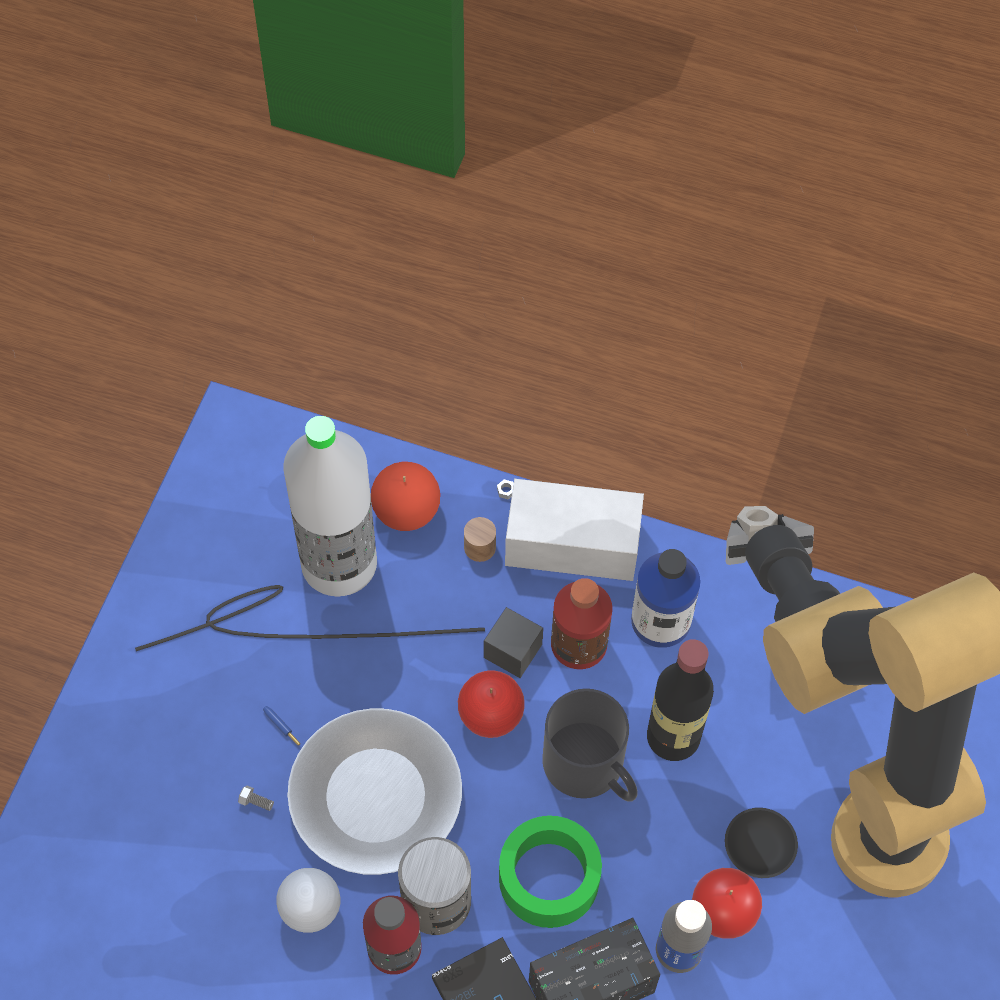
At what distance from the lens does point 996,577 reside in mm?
3104

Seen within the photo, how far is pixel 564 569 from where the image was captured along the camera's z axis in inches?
90.36

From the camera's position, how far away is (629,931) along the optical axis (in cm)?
203.1

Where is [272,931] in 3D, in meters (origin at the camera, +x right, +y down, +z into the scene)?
(-0.240, 0.455, 2.107)

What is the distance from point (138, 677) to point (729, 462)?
4.117 ft

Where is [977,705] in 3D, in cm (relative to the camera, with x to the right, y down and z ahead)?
(53.4, 23.0, 223.3)

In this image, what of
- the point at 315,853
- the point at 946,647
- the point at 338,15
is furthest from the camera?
the point at 338,15

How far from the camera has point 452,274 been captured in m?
3.356

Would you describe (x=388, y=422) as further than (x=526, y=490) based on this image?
Yes

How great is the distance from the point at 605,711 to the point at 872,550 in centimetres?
107.7

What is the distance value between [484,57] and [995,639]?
208.4cm

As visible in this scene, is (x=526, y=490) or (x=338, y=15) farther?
(x=338, y=15)

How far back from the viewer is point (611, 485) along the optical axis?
317.3cm

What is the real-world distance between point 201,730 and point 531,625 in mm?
383

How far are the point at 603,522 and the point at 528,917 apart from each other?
450mm

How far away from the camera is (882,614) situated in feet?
5.848

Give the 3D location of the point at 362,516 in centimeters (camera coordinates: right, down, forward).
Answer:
(-14.8, 1.8, 215.2)

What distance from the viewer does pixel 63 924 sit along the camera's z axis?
6.917 feet

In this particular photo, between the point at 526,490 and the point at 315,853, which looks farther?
the point at 526,490

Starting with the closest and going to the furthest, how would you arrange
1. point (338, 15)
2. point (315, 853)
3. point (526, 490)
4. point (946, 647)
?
point (946, 647)
point (315, 853)
point (526, 490)
point (338, 15)

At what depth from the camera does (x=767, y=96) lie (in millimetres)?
3537

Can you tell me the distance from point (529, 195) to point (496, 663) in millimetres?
1383

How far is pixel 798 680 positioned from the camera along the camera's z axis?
1.926 m
